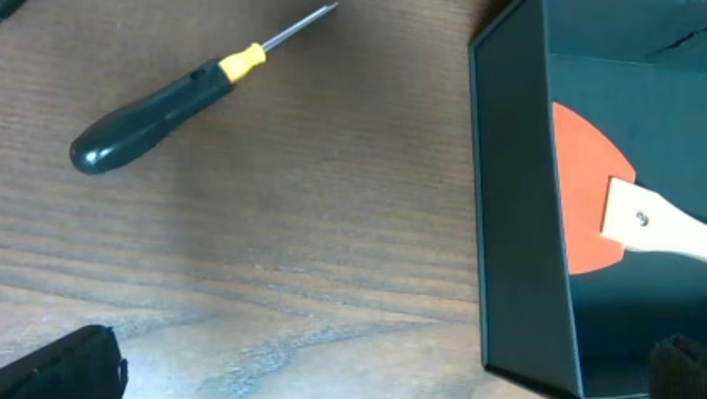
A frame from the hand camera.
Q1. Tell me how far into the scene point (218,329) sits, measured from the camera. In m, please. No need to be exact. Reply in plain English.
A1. The depth of point (218,329) is 0.26 m.

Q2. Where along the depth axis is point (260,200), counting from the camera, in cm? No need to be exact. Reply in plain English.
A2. Point (260,200) sits 27 cm from the camera.

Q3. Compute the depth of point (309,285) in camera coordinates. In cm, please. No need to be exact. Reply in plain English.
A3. Point (309,285) appears at a camera distance of 27 cm.

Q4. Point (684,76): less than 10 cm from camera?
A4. No.

